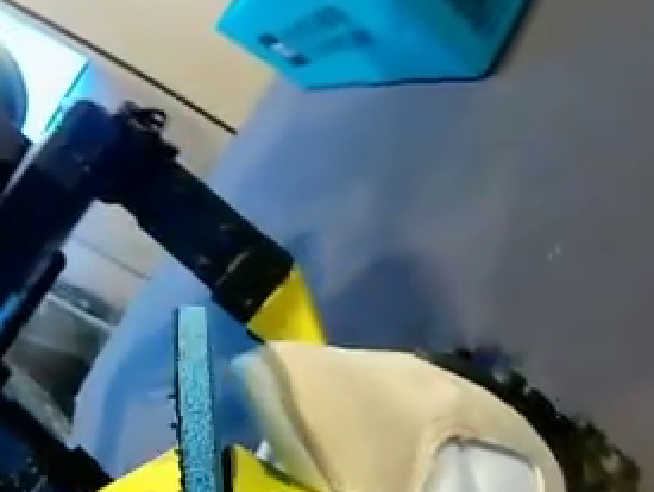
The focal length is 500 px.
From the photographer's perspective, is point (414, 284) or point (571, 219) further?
point (414, 284)

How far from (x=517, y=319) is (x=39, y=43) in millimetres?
1818

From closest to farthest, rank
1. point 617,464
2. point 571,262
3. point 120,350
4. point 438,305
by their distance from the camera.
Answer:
1. point 617,464
2. point 571,262
3. point 438,305
4. point 120,350

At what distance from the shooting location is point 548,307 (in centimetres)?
18.8

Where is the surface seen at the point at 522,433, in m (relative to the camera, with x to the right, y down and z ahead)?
(0.046, 0.041, 0.103)

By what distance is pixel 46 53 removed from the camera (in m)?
1.475

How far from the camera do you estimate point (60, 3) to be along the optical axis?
151.3 cm

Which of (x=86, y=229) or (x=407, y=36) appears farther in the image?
(x=86, y=229)

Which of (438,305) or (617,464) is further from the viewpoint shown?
(438,305)

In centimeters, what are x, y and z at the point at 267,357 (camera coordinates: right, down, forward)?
(-1.2, 2.3, 10.1)

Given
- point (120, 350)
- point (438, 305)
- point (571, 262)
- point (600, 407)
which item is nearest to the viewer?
point (600, 407)

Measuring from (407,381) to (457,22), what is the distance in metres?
0.255

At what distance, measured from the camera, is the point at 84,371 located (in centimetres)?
201.6

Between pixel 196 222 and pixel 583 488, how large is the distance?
0.434 feet

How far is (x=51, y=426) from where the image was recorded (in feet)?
0.501

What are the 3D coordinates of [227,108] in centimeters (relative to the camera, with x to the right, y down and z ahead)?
(-37.0, -53.5, 185.7)

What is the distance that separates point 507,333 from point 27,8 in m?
1.919

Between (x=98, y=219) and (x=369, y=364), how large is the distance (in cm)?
194.3

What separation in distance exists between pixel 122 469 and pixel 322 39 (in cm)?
47.0

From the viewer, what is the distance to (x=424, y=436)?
0.312ft

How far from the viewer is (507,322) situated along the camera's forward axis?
0.661 feet

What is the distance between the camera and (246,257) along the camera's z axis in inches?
5.11

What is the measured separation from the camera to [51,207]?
0.122m
